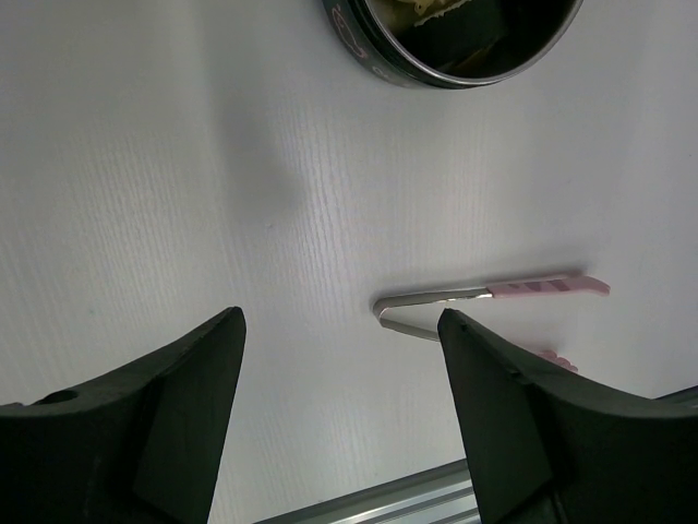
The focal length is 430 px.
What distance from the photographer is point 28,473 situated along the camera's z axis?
0.05m

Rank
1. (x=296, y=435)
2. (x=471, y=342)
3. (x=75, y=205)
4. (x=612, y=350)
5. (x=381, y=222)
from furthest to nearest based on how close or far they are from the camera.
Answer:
(x=612, y=350) → (x=296, y=435) → (x=381, y=222) → (x=75, y=205) → (x=471, y=342)

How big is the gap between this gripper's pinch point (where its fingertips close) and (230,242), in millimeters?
126

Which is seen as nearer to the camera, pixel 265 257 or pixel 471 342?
pixel 471 342

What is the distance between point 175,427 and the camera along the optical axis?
9.0 centimetres

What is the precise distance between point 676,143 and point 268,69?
30.4cm

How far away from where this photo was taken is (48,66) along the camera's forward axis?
0.20 m

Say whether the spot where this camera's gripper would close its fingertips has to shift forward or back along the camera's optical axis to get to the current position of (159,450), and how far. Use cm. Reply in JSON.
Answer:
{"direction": "back", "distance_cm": 6.7}

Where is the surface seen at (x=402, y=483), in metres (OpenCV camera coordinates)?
(0.044, 0.182, 0.355)

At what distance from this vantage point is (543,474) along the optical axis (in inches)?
2.91

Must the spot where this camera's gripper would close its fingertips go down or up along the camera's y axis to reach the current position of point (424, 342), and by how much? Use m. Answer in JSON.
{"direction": "down", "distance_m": 0.037}

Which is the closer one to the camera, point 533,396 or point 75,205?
point 533,396

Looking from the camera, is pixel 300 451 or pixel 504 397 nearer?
pixel 504 397

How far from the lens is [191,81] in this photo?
0.714 ft

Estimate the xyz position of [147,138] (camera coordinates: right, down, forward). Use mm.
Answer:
(-106, -67, 220)

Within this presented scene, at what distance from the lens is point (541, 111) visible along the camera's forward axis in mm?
278

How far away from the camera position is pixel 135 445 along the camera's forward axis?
73 millimetres

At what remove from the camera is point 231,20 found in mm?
214

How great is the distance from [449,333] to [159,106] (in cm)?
18.4

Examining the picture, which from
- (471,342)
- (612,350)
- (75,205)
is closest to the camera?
(471,342)

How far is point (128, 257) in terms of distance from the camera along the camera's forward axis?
23.6cm

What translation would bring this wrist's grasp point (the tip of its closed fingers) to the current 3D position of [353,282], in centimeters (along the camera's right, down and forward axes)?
(0.4, -0.9, 13.1)

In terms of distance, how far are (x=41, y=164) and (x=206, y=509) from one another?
19.3cm

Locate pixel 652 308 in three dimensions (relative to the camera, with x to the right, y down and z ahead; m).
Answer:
(0.265, 0.037, 0.369)

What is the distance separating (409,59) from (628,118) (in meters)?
0.21

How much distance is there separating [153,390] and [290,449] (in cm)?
25.6

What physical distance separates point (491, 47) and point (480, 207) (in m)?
0.10
